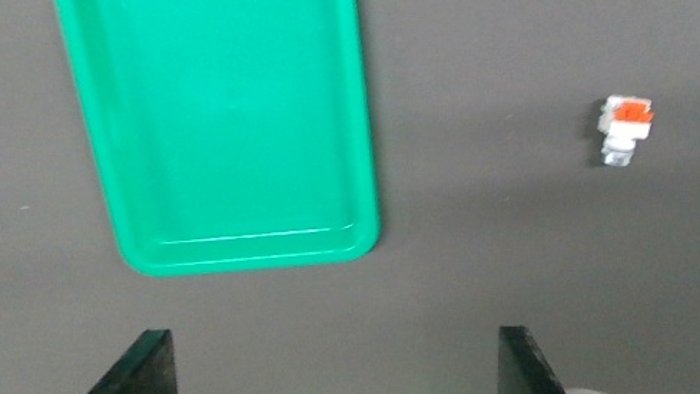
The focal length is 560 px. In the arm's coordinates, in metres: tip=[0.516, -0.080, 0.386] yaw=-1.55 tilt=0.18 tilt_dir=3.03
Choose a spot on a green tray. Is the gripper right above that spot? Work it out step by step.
Green tray: pixel (212, 30)
Spot straight below the gripper: (372, 113)
Error right in the picture ~ -0.149 m
Error up in the picture ~ 0.083 m
Picture right, in the arm's axes = (cos(yaw), sin(yaw)) = (cos(-1.55), sin(-1.55)) = (0.021, -1.000)
Picture up, in the arm's axes = (-sin(yaw), cos(yaw)) = (1.000, 0.021)
Move = error right * picture right + error up * picture up = -0.149 * (0.021, -1.000) + 0.083 * (1.000, 0.021) = (0.080, 0.151) m
Target = tip + move = (0.516, -0.080) + (0.080, 0.151) = (0.596, 0.071) m
Length of the move = sqrt(0.080**2 + 0.151**2) = 0.171 m
Lined up (within 0.02 m)? 0.171 >= 0.02, so no
